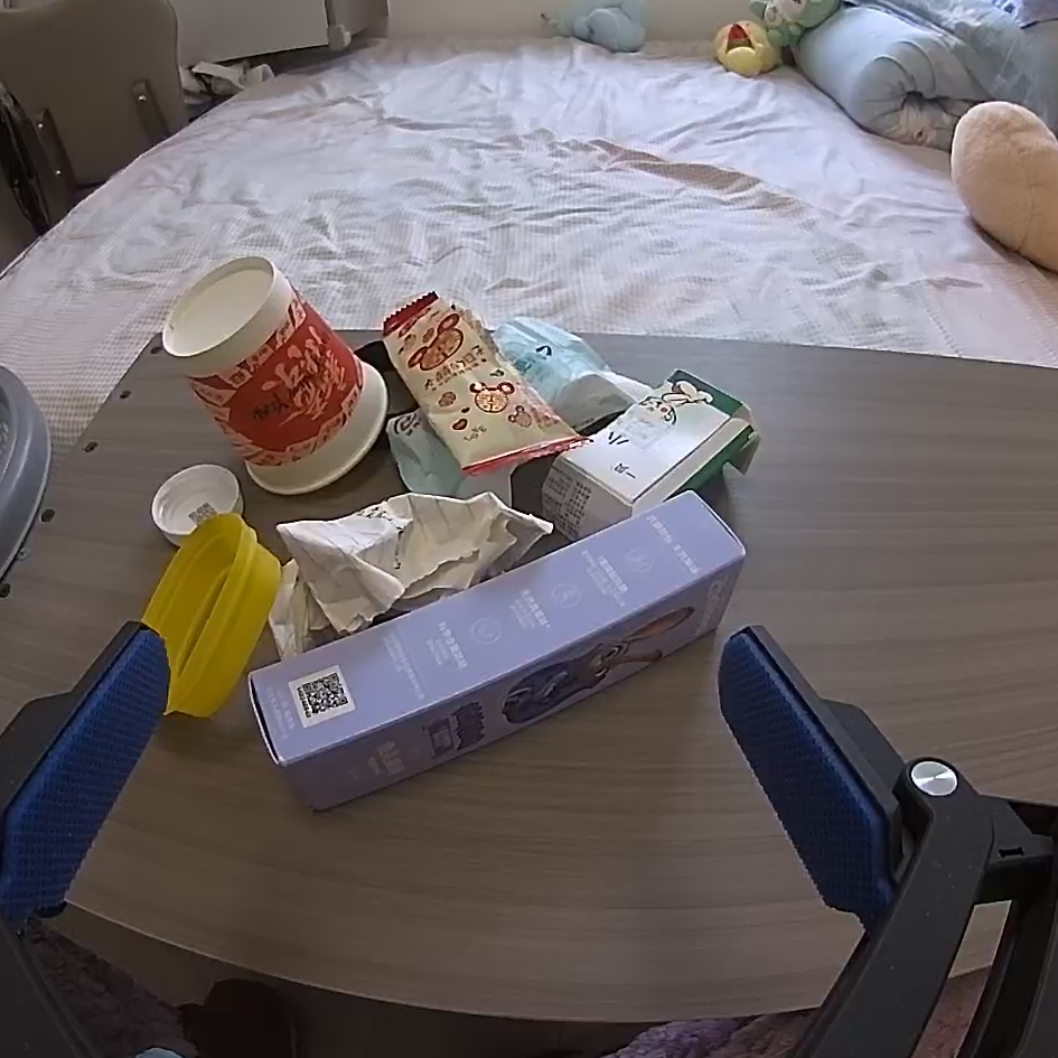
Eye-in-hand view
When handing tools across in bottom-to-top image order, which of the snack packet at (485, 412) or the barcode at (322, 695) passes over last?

the snack packet

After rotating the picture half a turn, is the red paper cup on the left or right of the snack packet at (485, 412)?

right

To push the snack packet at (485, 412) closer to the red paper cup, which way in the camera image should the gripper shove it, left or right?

left

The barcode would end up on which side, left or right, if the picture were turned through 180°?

right

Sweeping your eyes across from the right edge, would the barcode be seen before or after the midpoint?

after

